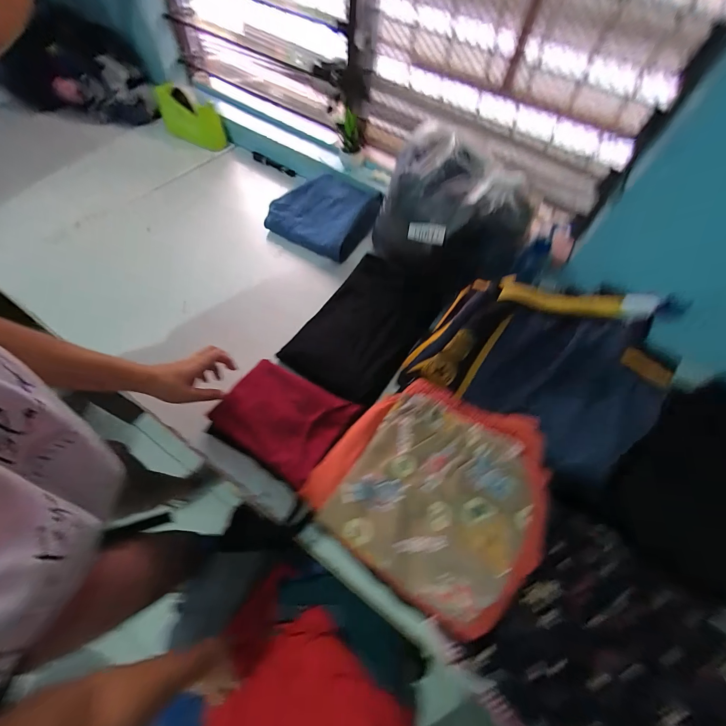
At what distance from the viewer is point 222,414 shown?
1.629ft

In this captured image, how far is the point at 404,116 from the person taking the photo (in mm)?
844

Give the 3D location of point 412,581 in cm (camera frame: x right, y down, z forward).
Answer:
(4.9, 21.2, 30.6)

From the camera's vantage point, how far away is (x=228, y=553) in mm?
592

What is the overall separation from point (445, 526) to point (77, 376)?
0.455m

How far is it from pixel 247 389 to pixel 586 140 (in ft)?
3.023

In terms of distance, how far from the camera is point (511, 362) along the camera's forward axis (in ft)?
1.321

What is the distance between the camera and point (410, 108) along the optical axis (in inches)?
31.77

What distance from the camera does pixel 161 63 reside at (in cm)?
87.1

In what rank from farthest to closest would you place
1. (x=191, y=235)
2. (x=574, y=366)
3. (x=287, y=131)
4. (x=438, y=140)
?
(x=287, y=131) → (x=191, y=235) → (x=438, y=140) → (x=574, y=366)

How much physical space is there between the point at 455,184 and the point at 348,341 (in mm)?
332

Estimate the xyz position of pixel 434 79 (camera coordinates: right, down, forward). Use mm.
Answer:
(168, -669, 741)

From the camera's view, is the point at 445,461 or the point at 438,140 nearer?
the point at 445,461

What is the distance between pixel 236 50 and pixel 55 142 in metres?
0.615

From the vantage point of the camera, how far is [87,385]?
1.280 ft

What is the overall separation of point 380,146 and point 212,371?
0.729 metres

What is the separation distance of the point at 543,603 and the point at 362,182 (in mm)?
880

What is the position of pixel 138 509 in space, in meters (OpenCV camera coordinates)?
(-0.483, 0.315, 0.674)

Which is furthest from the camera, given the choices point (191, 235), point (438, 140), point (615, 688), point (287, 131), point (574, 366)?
point (287, 131)

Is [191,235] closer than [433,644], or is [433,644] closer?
[433,644]

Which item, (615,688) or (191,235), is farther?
(191,235)

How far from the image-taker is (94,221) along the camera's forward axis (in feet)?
2.352

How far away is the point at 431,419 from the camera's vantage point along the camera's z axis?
341 millimetres
